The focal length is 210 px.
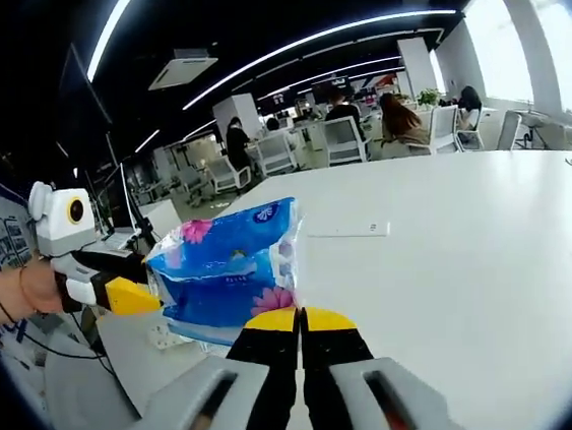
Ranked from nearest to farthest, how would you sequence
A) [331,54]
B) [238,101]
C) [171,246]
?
[171,246]
[331,54]
[238,101]

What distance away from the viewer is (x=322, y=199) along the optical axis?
737 millimetres

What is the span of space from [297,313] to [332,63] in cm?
640.6

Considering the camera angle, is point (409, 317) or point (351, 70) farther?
point (351, 70)

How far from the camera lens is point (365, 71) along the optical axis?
15.402 ft

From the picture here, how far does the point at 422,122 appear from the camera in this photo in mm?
1708

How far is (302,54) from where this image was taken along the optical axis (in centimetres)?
436.7

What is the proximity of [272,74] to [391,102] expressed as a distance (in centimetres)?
460.3

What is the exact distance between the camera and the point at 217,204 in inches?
158.90

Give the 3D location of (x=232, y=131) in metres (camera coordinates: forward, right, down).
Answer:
(3.481, -0.954, -1.457)

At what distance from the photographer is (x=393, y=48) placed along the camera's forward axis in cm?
399.1

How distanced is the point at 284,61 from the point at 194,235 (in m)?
6.03

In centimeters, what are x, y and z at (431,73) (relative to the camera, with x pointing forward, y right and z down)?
(359.0, 364.7, -359.0)

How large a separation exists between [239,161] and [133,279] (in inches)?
133.93

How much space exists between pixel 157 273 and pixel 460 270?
42.5 centimetres

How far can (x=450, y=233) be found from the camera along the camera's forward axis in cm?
35.7

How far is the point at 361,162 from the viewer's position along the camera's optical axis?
228.9 centimetres

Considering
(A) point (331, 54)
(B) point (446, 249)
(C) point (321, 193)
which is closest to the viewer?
(B) point (446, 249)

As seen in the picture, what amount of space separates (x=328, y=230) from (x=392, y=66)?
6286 mm

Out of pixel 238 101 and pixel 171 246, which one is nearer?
pixel 171 246

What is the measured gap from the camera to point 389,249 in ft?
1.31

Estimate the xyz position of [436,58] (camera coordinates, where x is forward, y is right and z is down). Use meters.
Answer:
(3.501, 4.018, -4.243)

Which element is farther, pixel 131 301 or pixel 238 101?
pixel 238 101
